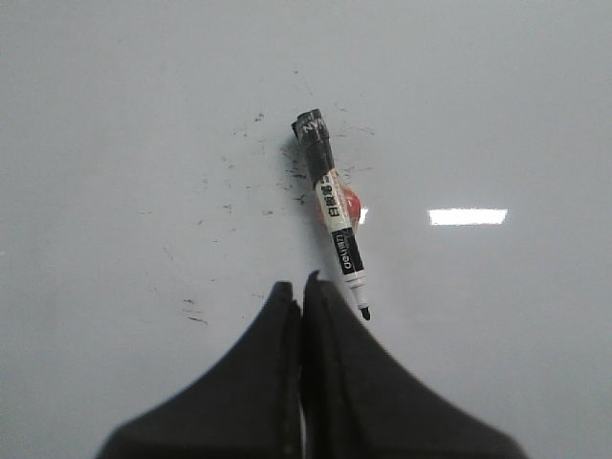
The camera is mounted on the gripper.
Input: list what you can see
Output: black marker, round reddish thing behind it, whitish surface with dark marks, dark gripper tip
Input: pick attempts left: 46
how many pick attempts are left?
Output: 46 pick attempts
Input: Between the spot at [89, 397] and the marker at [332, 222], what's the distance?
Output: ~7.9 inches
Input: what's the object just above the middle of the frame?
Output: It's a black marker with a white band and some printed text on it.
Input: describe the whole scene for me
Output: A black marker with a white band sits at a slant against a pale, glossy surface, with a round reddish thing partly hidden behind it. There are a few dark specks and marks on the surface and a bright reflection to the right. A dark, blurry shape that looks like the gripper comes in from the bottom.
